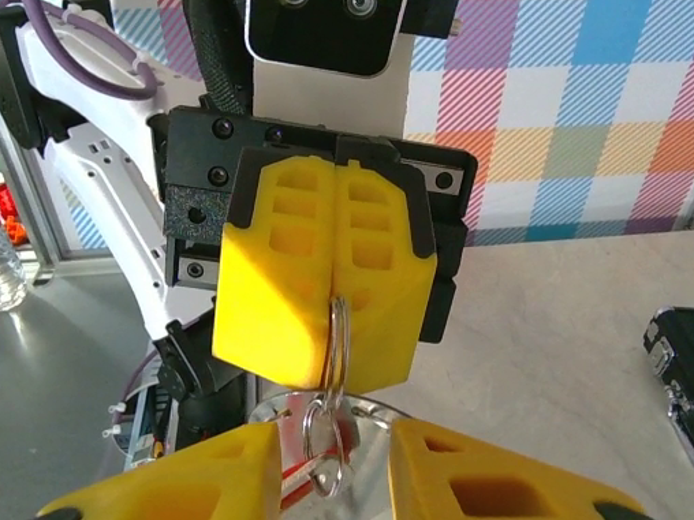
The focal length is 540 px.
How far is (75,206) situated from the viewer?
2.418ft

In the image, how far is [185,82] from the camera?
1.207 feet

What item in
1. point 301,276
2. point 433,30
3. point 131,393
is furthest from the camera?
point 131,393

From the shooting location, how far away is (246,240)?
0.378 ft

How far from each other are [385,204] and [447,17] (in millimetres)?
59

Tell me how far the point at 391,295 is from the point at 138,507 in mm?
64

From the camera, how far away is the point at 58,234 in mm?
756

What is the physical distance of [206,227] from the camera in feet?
0.569

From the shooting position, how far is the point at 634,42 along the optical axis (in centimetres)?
71.3

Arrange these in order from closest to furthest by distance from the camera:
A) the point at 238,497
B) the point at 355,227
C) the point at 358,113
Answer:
the point at 238,497 → the point at 355,227 → the point at 358,113

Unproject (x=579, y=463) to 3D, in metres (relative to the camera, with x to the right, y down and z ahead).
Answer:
(0.228, 0.200, 0.537)

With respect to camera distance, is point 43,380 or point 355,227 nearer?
point 355,227

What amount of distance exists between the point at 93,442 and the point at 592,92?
2.497 feet

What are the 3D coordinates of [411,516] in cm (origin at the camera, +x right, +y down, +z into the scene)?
(0.9, 3.5, 7.4)

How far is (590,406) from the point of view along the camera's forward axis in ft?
1.938

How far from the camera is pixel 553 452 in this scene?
1.791 ft

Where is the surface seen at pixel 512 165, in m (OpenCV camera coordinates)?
(0.247, -0.141, 0.806)

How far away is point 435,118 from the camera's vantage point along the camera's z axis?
2.418 ft

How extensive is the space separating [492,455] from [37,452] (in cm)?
58.5

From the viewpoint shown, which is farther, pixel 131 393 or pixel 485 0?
pixel 485 0

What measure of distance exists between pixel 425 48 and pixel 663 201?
50.4cm

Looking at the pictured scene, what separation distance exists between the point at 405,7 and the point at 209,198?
0.081 metres

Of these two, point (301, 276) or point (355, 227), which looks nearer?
point (301, 276)
